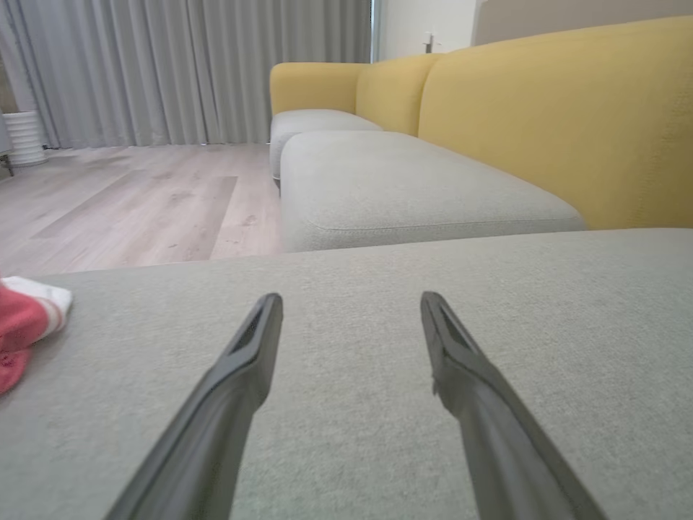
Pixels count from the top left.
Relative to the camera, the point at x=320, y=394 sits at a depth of 198 mm.
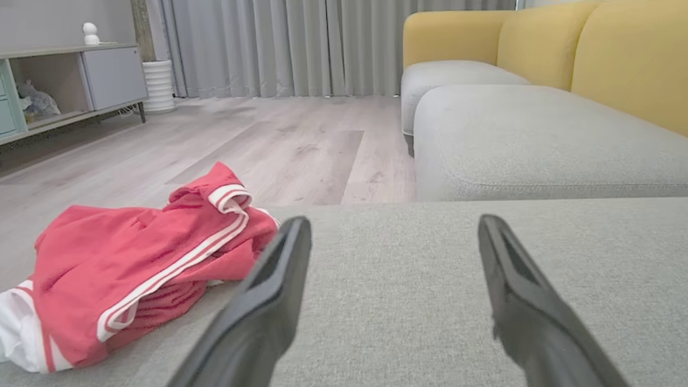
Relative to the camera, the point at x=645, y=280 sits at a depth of 300 mm.
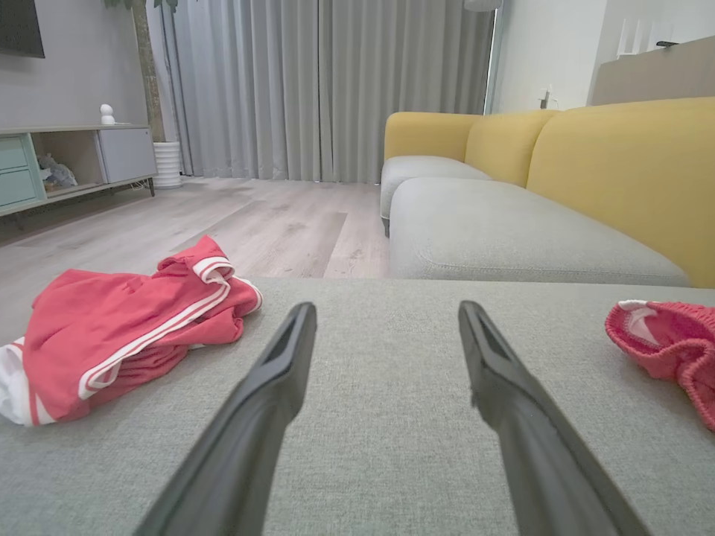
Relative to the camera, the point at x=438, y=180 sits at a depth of 1434 mm.
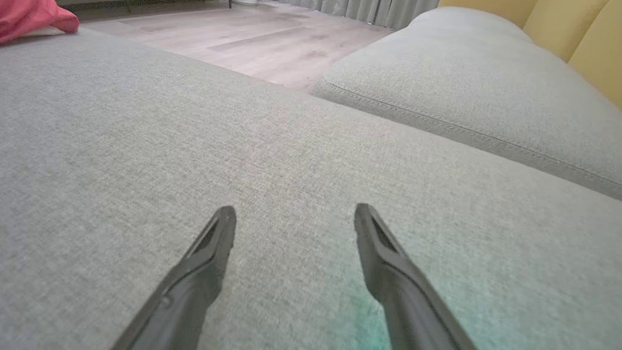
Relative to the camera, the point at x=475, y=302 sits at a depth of 110 mm.
